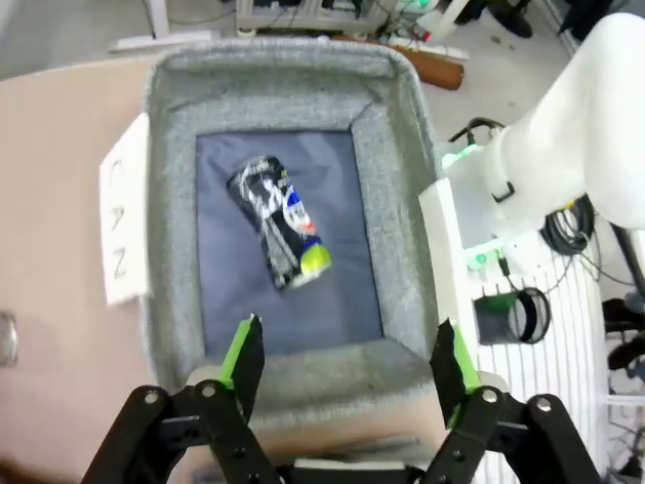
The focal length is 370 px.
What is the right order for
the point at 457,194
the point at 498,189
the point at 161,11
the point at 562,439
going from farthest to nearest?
the point at 161,11 > the point at 457,194 > the point at 498,189 > the point at 562,439

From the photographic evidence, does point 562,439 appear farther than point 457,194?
No

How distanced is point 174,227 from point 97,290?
95mm

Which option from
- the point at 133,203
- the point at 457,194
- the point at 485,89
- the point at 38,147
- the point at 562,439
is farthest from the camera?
the point at 485,89

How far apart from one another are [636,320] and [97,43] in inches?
92.58

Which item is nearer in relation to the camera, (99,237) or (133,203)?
(133,203)

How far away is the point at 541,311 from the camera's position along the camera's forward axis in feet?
1.47

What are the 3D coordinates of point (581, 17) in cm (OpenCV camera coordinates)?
(150.4, -130.7, 148.3)

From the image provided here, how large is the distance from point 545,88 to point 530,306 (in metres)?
1.97

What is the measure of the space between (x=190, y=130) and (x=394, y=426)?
33.9 cm

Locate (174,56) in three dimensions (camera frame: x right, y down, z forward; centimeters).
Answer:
(-11.5, -14.4, 24.9)

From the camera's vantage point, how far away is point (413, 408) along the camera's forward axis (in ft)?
1.06

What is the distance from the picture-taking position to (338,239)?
0.34 metres

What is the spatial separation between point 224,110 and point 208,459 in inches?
12.61

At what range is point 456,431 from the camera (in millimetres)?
81

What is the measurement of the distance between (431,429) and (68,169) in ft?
1.45

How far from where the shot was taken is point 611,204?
245mm

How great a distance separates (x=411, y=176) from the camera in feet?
1.04

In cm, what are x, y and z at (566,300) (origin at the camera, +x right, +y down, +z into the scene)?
(45.0, 10.7, 57.7)

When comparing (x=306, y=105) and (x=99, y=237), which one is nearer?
(x=99, y=237)

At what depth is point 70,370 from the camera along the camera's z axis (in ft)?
0.87

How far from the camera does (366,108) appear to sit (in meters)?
0.36

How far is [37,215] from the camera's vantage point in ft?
0.95
